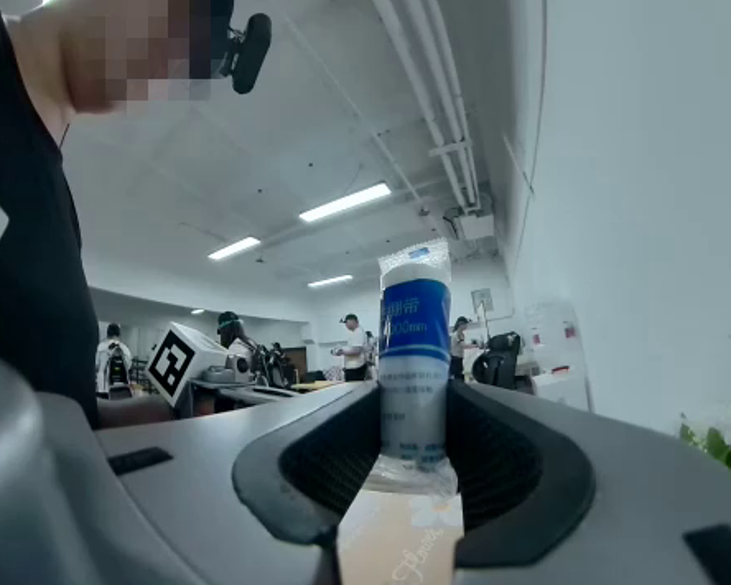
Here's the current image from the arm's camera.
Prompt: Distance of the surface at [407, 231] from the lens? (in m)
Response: 4.874 meters

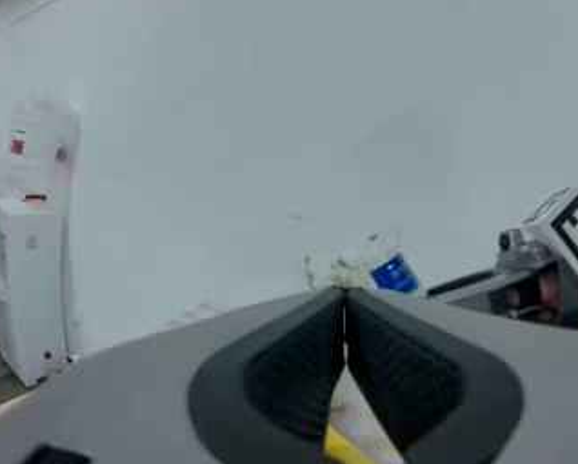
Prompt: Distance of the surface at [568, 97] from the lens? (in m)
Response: 0.467 meters

